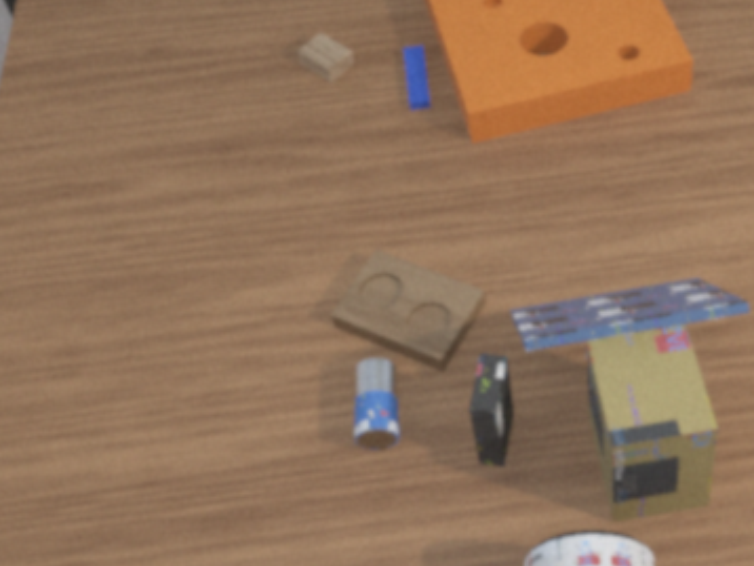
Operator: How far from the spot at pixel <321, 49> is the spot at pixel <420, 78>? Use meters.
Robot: 0.105 m
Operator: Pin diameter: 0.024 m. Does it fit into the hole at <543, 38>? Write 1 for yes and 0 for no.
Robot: 1
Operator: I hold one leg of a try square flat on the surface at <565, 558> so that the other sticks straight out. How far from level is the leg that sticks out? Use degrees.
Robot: 69 deg
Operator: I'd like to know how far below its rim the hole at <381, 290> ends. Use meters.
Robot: 0.006 m
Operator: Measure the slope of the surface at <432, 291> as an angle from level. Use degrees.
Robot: 1 deg
